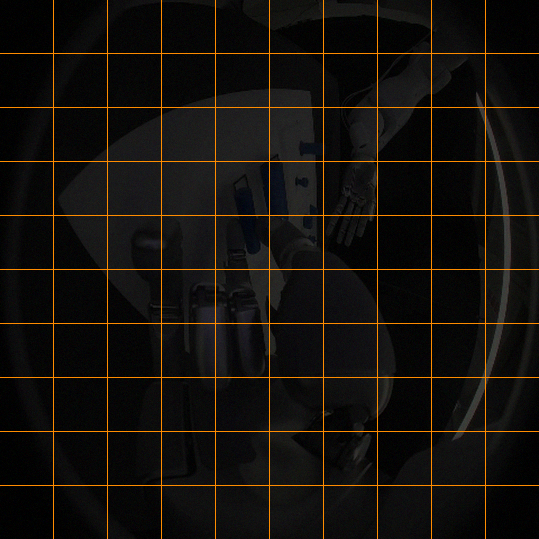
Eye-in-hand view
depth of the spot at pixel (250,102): 12.9 centimetres
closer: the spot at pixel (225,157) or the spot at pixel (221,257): The spot at pixel (225,157)
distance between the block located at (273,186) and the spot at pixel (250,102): 8.5 centimetres
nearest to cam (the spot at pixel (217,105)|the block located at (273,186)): The spot at pixel (217,105)
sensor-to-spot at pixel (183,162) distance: 9.7 centimetres
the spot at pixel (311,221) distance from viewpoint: 30.1 centimetres
